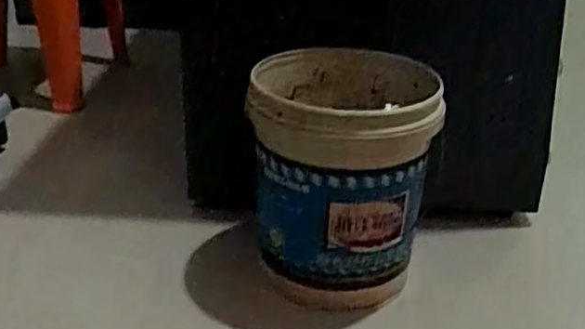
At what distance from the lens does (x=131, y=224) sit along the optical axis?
3.911ft

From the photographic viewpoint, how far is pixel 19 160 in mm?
1447

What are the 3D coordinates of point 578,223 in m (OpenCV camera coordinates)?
(0.461, 0.095, 1.146)

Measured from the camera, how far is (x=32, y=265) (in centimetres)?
118.4

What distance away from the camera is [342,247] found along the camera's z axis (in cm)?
96.0

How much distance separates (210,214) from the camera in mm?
1268

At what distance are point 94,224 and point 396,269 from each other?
52.5 centimetres

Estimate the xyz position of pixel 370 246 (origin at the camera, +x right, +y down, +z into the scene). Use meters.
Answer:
(0.106, 0.112, 0.965)

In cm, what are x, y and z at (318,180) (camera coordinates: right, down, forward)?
(3.4, 2.1, 90.3)

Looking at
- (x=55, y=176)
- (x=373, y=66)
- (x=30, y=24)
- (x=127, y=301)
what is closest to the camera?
(x=373, y=66)

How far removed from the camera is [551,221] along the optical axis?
1170 mm

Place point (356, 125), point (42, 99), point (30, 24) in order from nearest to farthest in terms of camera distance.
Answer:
point (356, 125)
point (42, 99)
point (30, 24)

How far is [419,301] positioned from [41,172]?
820 mm

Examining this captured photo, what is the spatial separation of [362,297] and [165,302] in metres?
0.307

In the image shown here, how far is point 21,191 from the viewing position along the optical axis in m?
1.443

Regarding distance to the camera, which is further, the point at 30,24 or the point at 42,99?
the point at 30,24

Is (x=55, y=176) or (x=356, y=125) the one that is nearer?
(x=356, y=125)

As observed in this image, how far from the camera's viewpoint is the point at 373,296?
102.7 cm

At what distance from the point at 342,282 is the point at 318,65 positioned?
1.019 ft

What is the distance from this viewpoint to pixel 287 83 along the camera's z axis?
104.7 centimetres

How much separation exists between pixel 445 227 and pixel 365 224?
29.8cm

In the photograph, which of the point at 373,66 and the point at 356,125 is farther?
the point at 373,66

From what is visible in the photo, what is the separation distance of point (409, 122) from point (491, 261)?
37.0cm
